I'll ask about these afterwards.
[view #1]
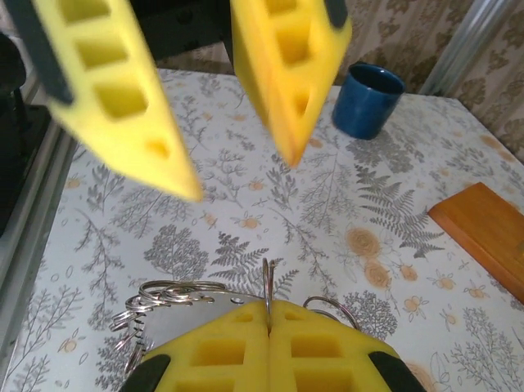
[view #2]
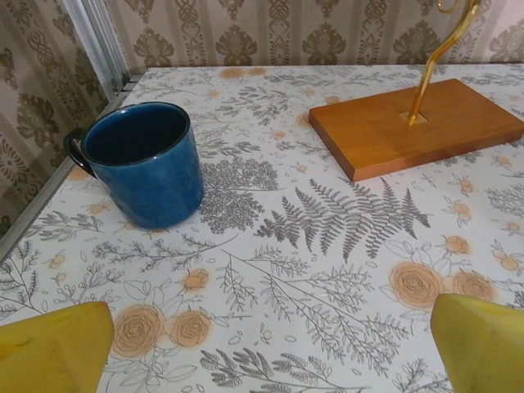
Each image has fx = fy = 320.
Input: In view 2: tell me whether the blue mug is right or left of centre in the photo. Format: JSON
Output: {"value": "left"}
